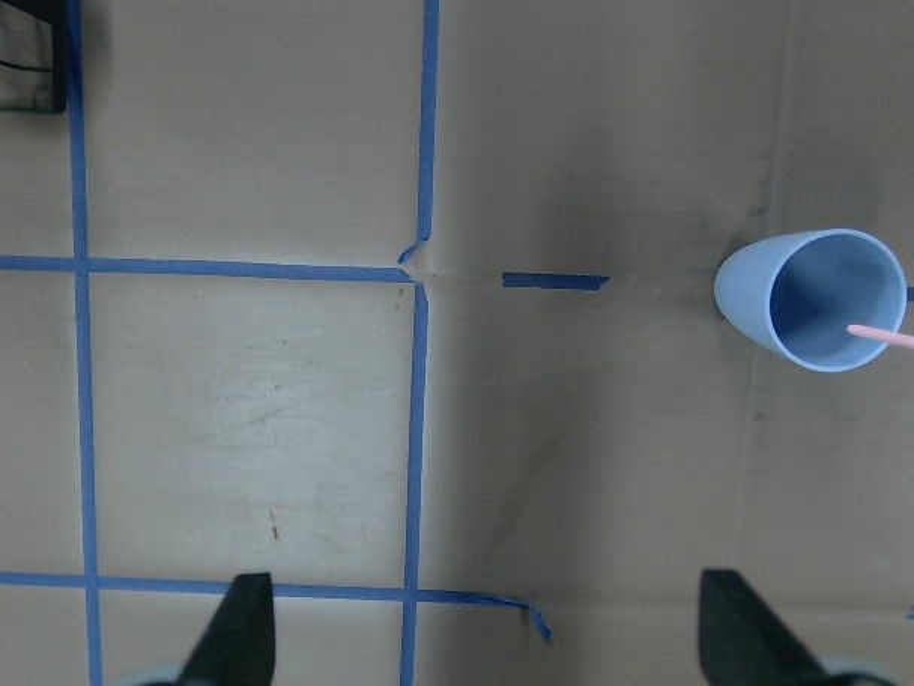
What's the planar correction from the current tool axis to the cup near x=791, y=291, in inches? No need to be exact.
9 in right, 2 in up
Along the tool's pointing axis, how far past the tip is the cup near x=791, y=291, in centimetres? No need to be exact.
about 32 cm
